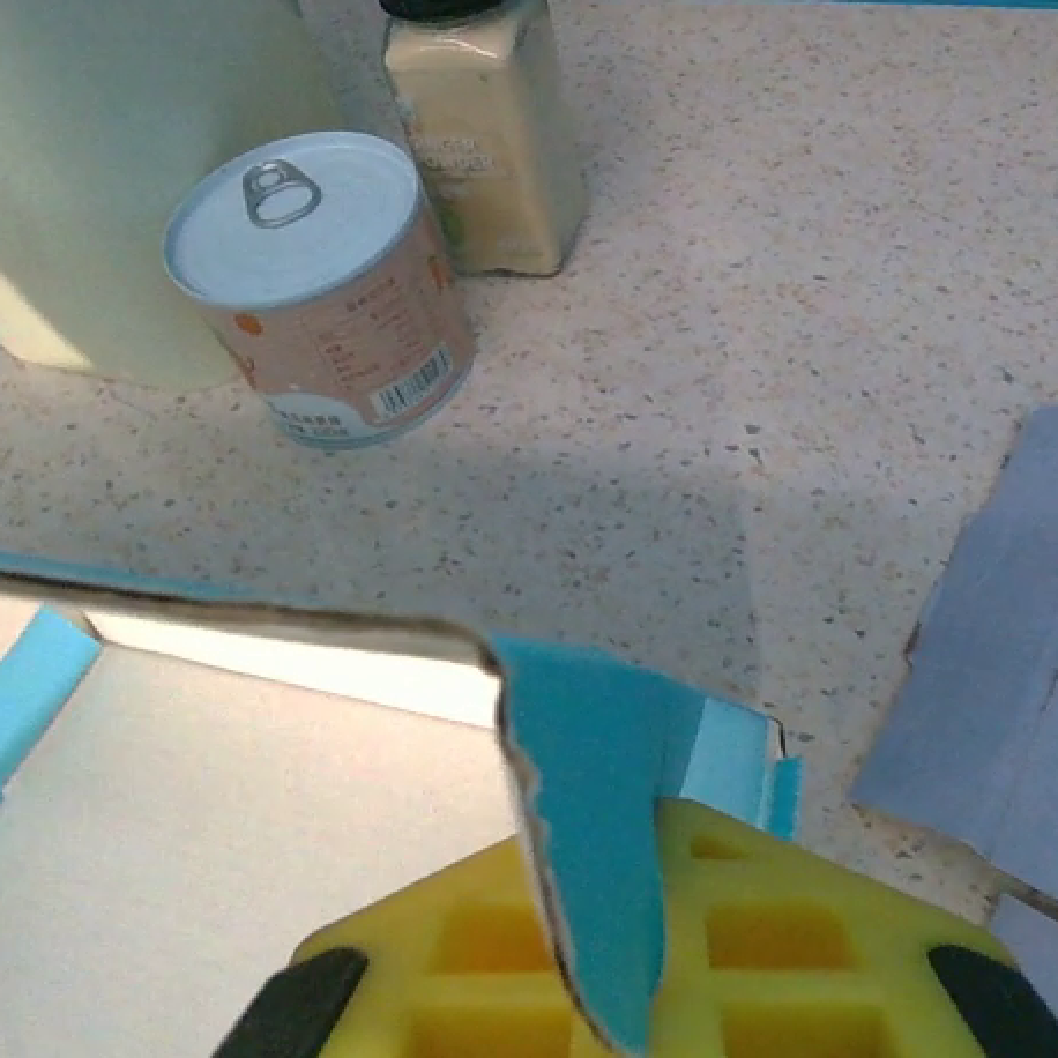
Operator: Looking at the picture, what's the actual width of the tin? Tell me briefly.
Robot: Roughly 6.9 cm.
